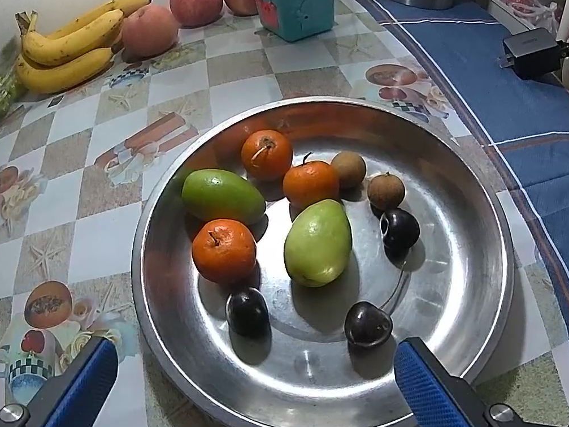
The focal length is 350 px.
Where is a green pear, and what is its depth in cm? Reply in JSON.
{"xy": [318, 238], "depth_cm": 18.9}
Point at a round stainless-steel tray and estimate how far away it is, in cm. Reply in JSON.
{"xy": [303, 391], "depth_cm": 18.3}
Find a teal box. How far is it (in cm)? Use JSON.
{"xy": [294, 5], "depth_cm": 30.6}
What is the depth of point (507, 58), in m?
0.278
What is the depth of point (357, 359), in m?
0.187
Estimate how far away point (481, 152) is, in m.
0.235
